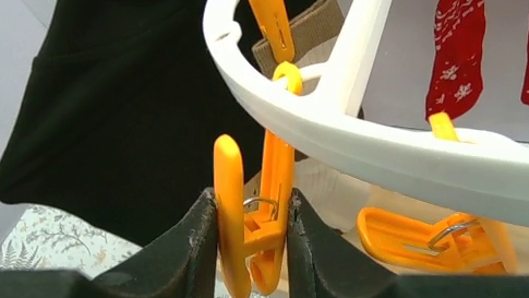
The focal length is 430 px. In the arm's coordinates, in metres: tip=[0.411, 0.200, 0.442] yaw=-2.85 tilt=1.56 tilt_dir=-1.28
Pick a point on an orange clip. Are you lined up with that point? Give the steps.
Orange clip: at (253, 234)
Going straight down, the gripper lands at: (253, 198)
Offset right in the image ≈ 0.003 m
Offset up in the image ≈ -0.018 m
Image right, in the arm's axes = (cos(yaw), sin(yaw)) = (cos(-2.85), sin(-2.85)) = (-0.958, -0.287)
Image up, in the arm's axes = (-sin(yaw), cos(yaw)) = (0.287, -0.958)
Move = offset right * image right + offset up * image up = 0.003 * (-0.958, -0.287) + (-0.018) * (0.287, -0.958) = (-0.008, 0.016) m
Target = tip + move = (0.411, 0.200) + (-0.008, 0.016) = (0.403, 0.216) m
Length of the move = sqrt((-0.008)^2 + 0.016^2) = 0.018 m
Lined up (within 0.02 m)? 0.018 < 0.02, so yes
